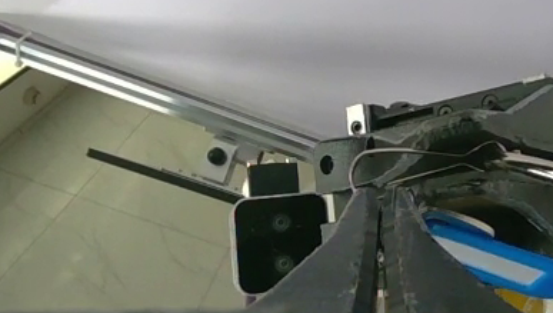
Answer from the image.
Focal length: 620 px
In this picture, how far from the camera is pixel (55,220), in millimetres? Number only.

3213

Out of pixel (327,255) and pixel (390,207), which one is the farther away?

pixel (390,207)

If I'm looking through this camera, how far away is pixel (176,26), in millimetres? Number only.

784

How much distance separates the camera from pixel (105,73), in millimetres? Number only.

839

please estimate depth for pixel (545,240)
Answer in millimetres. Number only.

207

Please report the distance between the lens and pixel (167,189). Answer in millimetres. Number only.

3416

